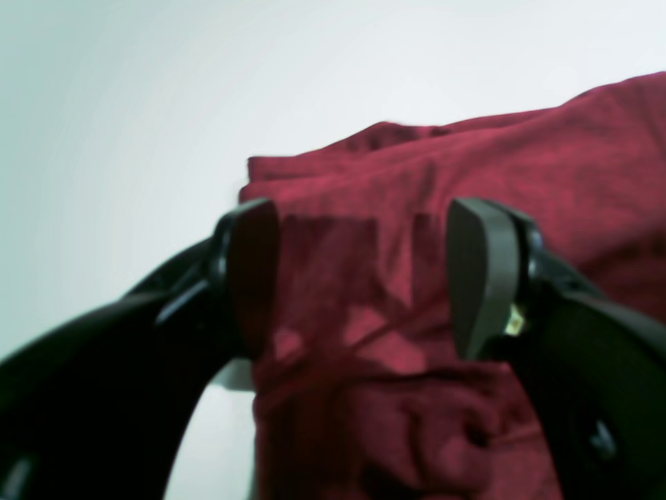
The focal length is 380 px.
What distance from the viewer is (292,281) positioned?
0.618 feet

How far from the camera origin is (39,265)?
23.5 cm

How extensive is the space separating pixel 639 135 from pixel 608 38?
0.075 metres

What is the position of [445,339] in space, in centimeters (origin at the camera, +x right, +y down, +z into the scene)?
(5.3, 4.2, 17.1)

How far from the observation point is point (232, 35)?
0.245 m

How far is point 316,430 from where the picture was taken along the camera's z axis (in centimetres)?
17.2

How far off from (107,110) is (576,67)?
0.922 ft

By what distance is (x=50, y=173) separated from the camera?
247 mm

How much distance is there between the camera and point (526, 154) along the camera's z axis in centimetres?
17.4

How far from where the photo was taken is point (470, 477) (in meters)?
0.153

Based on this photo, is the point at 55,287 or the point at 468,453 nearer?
the point at 468,453

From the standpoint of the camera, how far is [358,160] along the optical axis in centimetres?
20.0

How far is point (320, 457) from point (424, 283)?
9.2 centimetres

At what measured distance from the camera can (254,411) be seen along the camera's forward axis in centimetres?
18.3

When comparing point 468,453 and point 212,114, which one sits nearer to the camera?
point 468,453

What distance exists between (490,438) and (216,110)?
229 millimetres

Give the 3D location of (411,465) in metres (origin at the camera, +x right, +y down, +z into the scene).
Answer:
(0.034, 0.093, 0.158)

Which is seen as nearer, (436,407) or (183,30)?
(436,407)

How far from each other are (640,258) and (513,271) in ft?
0.405

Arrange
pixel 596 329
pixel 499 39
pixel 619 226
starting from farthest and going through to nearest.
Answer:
pixel 499 39 → pixel 619 226 → pixel 596 329

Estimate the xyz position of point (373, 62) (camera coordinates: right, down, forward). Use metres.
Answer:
(0.025, -0.111, 0.223)

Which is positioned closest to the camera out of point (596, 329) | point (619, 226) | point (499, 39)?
point (596, 329)

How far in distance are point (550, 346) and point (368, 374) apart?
0.358 feet
